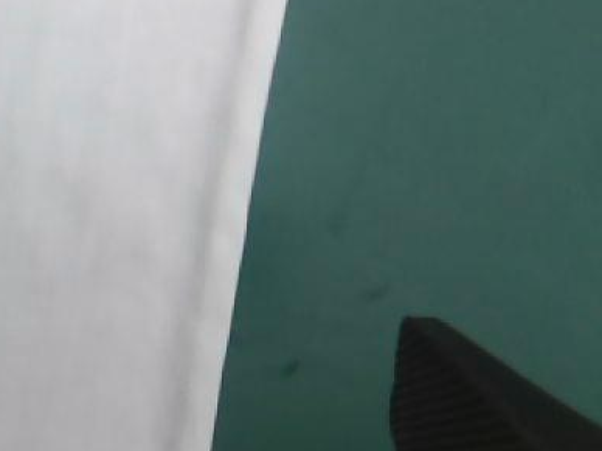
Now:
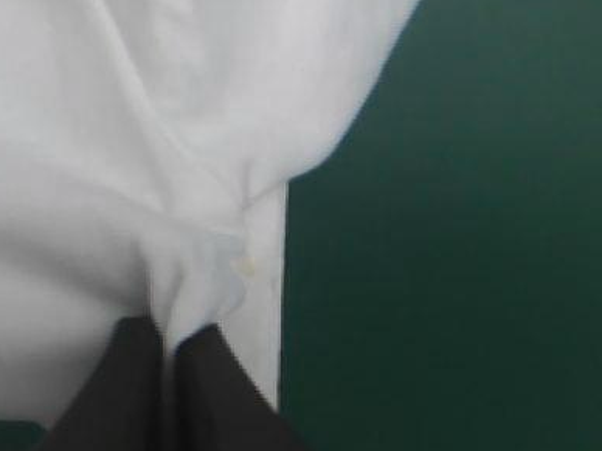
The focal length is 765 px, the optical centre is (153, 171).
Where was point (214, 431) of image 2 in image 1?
on the gripper
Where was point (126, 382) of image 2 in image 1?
on the gripper
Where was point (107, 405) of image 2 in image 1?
on the gripper
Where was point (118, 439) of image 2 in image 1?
on the gripper
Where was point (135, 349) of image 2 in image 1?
on the gripper
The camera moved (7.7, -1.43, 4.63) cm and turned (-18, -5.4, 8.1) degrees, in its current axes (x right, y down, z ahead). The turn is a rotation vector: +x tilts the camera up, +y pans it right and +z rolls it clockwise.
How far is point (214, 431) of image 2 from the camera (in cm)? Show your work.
In image 1: it moves with the camera, so can't triangulate
Estimated depth ≈ 8.5 cm
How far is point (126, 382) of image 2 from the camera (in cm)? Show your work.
In image 1: it moves with the camera, so can't triangulate
Estimated depth ≈ 9.6 cm
